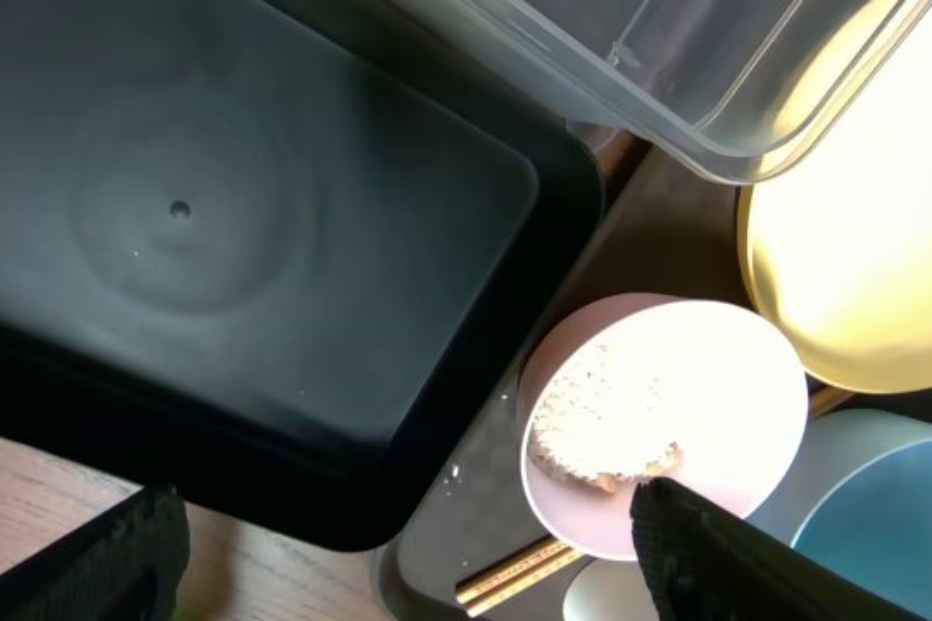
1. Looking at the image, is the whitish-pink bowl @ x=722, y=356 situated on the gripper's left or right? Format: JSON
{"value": "right"}
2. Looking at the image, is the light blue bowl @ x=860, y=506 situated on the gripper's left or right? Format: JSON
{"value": "right"}
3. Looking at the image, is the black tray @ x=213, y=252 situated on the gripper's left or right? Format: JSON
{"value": "left"}
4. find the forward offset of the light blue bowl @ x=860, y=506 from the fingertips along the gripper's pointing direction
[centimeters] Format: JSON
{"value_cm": 16.1}
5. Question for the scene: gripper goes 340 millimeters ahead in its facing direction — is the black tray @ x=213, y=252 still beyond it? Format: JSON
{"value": false}
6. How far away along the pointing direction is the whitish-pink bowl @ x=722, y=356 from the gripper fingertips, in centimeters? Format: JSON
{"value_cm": 13.9}
